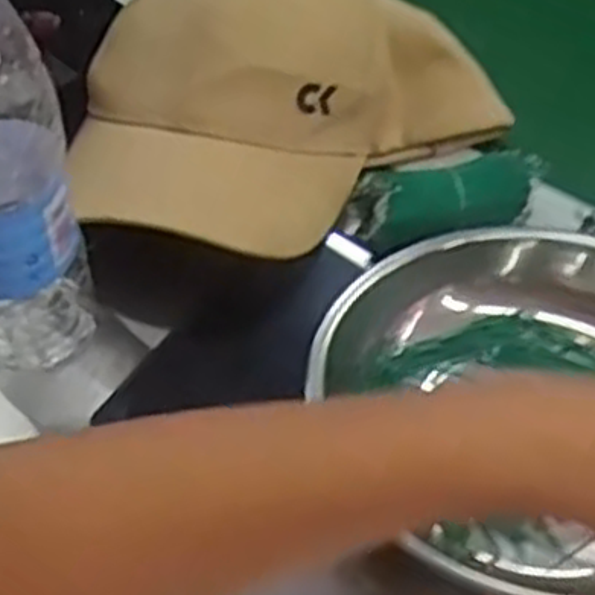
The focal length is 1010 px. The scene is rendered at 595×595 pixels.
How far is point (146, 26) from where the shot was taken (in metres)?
0.557

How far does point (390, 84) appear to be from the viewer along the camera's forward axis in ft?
1.804

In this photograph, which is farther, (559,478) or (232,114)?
(232,114)

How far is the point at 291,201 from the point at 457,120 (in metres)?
0.126

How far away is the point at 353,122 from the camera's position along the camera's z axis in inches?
21.55

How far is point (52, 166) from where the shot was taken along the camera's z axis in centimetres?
42.3

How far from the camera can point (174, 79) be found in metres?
0.531

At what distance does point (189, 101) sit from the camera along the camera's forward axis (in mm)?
526

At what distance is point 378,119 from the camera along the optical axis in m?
0.555

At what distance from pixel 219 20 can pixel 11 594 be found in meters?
0.330

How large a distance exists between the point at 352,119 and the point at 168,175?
0.115 metres

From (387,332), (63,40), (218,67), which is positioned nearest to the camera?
(387,332)

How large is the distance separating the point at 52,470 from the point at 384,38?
323mm

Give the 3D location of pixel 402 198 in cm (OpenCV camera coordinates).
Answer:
(4.9, -4.7, 50.2)

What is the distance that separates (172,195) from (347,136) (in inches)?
4.54

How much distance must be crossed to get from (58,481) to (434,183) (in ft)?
0.918

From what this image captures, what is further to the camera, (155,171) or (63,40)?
(63,40)

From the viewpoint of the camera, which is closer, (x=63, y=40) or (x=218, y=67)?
(x=218, y=67)

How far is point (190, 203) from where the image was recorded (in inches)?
18.78

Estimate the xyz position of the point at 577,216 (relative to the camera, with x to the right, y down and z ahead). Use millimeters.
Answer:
(139, -40, 540)

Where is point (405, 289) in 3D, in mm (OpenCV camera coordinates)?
(47, -3, 470)

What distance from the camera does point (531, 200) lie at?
53.6cm

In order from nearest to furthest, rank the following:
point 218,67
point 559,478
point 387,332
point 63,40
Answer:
point 559,478 → point 387,332 → point 218,67 → point 63,40
